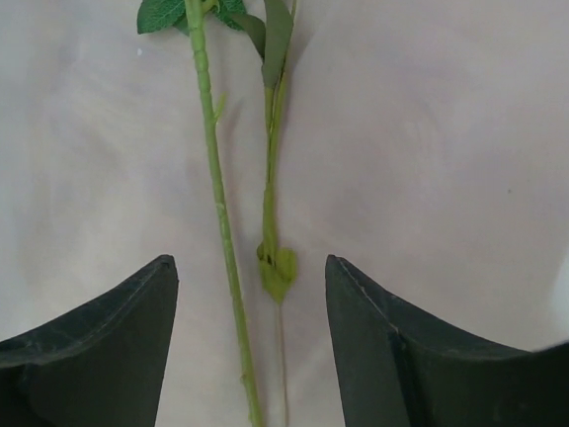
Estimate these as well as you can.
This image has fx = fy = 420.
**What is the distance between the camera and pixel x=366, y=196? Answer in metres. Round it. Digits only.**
0.19

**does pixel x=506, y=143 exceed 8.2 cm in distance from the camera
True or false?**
True

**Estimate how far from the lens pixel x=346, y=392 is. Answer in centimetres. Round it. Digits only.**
12

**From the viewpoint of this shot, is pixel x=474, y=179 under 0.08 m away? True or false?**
False

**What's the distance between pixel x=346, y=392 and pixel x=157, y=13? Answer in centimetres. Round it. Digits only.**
18

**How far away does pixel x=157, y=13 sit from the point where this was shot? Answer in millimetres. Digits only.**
198

